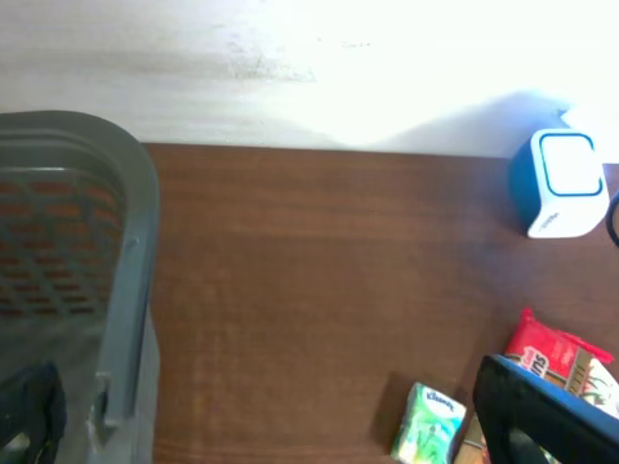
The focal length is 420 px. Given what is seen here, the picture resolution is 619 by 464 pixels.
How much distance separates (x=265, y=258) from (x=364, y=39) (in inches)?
11.08

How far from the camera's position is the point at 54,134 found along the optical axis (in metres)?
0.227

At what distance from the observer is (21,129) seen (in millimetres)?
227

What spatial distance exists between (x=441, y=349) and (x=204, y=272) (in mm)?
290

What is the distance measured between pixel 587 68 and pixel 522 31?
0.359ft

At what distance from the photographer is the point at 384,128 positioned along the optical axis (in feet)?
1.971

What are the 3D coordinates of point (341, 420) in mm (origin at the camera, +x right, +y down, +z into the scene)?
(32, 195, 433)

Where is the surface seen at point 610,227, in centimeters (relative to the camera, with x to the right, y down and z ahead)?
(41.3, -0.6, 61.0)

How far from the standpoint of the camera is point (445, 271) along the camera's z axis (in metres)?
0.543

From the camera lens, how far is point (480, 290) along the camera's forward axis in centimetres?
53.4

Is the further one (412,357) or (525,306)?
(525,306)

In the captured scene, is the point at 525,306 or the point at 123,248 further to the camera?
the point at 525,306

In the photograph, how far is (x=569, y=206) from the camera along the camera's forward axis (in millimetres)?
542

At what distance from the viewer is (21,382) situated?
0.247 feet

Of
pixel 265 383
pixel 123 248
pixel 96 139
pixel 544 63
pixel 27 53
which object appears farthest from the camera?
pixel 544 63

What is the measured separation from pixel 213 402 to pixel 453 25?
481 mm

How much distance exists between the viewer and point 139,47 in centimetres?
47.5

